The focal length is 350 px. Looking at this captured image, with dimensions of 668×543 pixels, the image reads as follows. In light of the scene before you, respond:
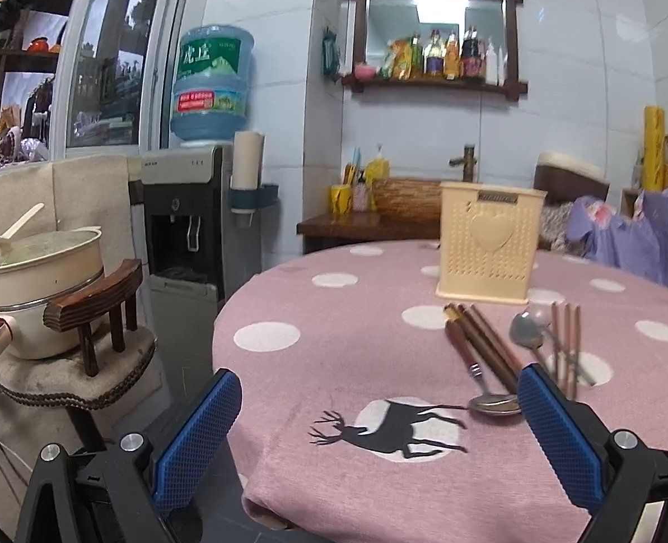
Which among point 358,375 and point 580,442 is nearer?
point 580,442

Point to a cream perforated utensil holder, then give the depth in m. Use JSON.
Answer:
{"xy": [490, 244], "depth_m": 0.410}

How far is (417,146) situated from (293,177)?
1.863 ft

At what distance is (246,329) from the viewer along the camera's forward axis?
14.53 inches

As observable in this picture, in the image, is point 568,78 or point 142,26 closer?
point 142,26

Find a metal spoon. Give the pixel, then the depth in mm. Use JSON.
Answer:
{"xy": [528, 331], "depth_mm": 315}

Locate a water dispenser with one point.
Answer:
[193,218]

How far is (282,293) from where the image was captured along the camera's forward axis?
0.476 metres

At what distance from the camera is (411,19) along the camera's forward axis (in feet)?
3.881

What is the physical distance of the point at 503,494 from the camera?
14.6 centimetres

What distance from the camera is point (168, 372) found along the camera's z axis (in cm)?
116.9

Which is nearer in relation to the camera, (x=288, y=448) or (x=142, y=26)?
(x=288, y=448)

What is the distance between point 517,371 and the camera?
26.2 cm

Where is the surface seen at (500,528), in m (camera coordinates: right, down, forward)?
(0.080, 0.134, 0.124)

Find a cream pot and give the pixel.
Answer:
[41,275]

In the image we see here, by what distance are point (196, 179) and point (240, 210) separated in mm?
162

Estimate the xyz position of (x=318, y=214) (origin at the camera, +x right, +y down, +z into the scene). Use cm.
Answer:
(-5.8, -21.0, 127.3)

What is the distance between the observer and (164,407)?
115.8 centimetres

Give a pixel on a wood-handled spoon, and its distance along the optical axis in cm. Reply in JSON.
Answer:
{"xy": [476, 375], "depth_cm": 26.8}

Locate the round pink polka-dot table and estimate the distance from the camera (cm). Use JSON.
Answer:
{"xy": [367, 504], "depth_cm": 15.4}

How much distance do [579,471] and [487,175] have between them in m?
1.421

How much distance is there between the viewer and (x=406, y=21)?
1194 millimetres

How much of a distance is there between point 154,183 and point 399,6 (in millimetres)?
1247
